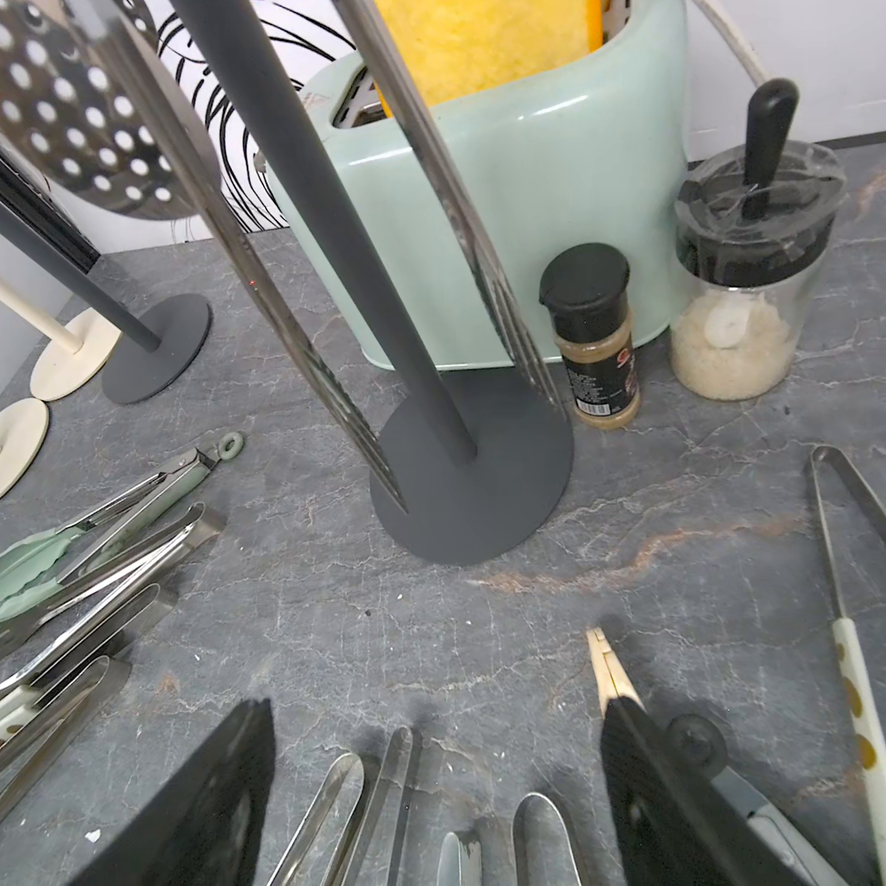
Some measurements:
remaining stroke from the fingertips to the spice jar at column 585, row 278 - 0.17 m
up/down move to align with the spice jar at column 585, row 278 (tool frame) - 0.05 m up
the spice jar at column 585, row 278 left-right offset from the gripper axis - 0.07 m to the right
